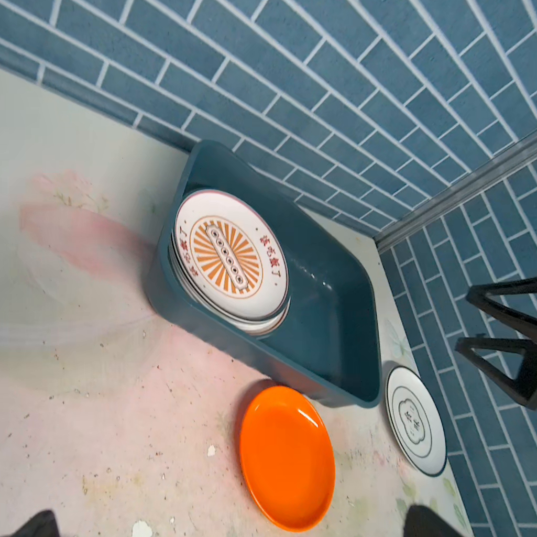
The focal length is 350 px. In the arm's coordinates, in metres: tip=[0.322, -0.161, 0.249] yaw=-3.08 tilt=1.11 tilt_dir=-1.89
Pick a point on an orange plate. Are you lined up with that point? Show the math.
Orange plate: pixel (287, 455)
Spot straight below the gripper: (28, 534)
Gap right in the picture ≈ 0.264 m
Gap up in the picture ≈ 0.076 m
Picture right, in the arm's axes = (cos(yaw), sin(yaw)) = (cos(-3.08), sin(-3.08)) = (-0.998, -0.062)
Picture up, in the arm's axes = (-sin(yaw), cos(yaw)) = (0.062, -0.998)
Move = gap right * picture right + gap up * picture up = 0.264 * (-0.998, -0.062) + 0.076 * (0.062, -0.998) = (-0.259, -0.092) m
Target = tip + move = (0.322, -0.161) + (-0.259, -0.092) = (0.063, -0.253) m
Length of the move = sqrt((-0.259)^2 + (-0.092)^2) = 0.275 m
Lined up (within 0.02 m)? 0.275 >= 0.02, so no
